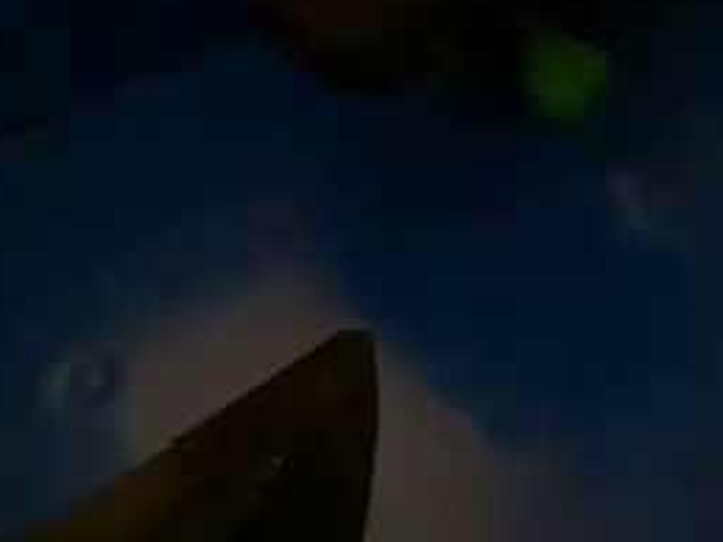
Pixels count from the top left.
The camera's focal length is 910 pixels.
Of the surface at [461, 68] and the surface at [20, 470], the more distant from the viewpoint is the surface at [461, 68].
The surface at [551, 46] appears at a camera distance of 32.1 cm.
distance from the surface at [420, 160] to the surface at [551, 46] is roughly 6.4 cm
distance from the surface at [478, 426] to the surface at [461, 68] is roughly 14.7 cm
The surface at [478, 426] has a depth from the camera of 27.3 cm.
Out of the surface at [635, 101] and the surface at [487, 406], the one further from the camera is the surface at [635, 101].
